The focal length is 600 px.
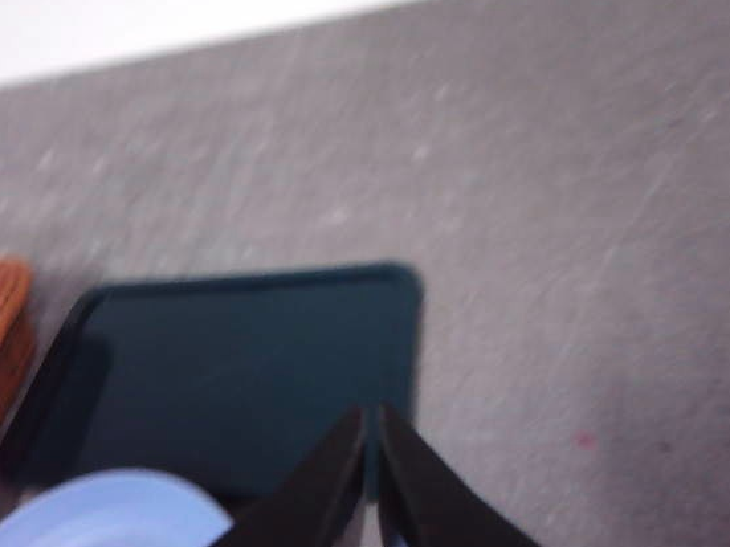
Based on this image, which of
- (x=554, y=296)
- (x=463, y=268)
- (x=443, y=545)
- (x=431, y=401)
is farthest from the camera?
(x=463, y=268)

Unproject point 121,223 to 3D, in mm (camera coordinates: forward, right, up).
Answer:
(524, -212, 44)

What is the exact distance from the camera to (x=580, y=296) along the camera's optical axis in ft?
1.178

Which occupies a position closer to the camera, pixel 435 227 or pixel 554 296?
pixel 554 296

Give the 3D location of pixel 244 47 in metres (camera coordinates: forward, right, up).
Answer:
(0.692, -0.138, 0.259)

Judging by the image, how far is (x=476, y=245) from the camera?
15.94 inches

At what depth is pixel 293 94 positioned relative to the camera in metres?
0.594

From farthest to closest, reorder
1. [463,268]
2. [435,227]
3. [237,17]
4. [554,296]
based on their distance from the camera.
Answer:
[237,17] → [435,227] → [463,268] → [554,296]

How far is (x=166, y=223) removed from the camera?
0.507 meters

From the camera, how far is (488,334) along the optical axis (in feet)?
1.174

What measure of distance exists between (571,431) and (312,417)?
0.463 feet

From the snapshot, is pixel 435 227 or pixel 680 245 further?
pixel 435 227

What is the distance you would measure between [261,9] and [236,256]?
0.367m

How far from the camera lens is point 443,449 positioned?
1.046 ft

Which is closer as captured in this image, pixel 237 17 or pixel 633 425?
pixel 633 425

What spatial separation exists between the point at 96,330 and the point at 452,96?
34.6cm

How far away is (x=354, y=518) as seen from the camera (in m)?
0.093

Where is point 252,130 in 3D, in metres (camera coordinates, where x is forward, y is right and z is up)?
(0.570, -0.107, 0.136)

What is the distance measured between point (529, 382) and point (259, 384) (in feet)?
0.524

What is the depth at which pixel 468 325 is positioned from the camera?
365mm

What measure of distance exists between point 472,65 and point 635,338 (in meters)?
0.314

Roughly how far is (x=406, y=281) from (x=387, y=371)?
66 millimetres

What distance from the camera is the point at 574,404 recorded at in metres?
0.317
